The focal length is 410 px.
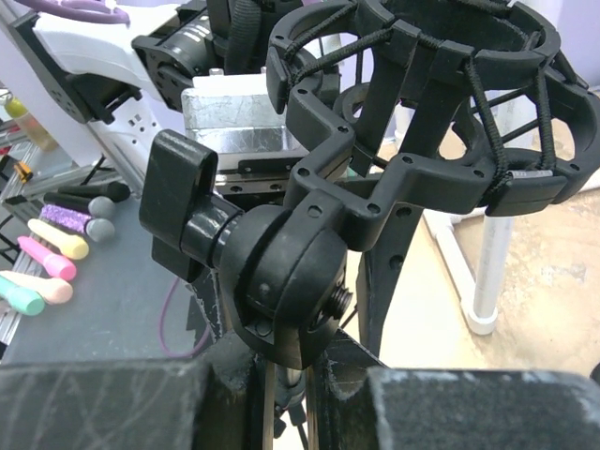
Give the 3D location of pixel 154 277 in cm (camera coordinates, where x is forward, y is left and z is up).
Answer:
(76.0, 27.4, -10.0)

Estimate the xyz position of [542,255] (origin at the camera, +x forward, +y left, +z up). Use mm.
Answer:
(580, -347, -44)

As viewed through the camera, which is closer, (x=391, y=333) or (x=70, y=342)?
(x=391, y=333)

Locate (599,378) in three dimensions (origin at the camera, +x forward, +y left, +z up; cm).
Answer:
(45.5, -33.9, -17.3)

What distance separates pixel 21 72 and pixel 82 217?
0.37 metres

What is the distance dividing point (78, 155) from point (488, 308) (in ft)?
3.67

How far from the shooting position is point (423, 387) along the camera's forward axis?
32 mm

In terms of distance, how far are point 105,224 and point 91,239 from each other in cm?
6.0

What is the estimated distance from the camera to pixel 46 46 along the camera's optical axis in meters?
0.40

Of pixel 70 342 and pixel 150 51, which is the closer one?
pixel 150 51

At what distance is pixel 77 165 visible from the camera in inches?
47.03

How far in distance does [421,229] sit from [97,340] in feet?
1.93

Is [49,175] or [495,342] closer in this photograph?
[495,342]

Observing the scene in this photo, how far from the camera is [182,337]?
2.156 ft

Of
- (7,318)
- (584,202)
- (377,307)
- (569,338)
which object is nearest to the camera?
(377,307)

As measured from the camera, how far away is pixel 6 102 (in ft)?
4.01

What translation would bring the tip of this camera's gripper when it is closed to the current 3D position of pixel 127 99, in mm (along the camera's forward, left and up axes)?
(339, 205, 178)

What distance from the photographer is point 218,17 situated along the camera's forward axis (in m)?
0.24

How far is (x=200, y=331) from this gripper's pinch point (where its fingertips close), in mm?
552

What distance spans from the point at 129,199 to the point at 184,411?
985 millimetres

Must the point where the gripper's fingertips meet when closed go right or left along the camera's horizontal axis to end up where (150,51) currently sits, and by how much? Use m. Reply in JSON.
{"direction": "left", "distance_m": 0.101}

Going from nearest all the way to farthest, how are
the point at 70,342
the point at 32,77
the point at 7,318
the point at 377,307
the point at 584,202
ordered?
the point at 377,307 → the point at 584,202 → the point at 70,342 → the point at 7,318 → the point at 32,77

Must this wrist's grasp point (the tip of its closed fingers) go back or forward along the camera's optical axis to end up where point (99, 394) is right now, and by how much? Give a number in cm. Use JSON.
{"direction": "back", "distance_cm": 11.6}

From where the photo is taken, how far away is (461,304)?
1.823ft

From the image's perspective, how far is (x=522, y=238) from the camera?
23.85 inches

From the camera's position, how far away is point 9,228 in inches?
86.83

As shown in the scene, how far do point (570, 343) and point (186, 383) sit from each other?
594 millimetres
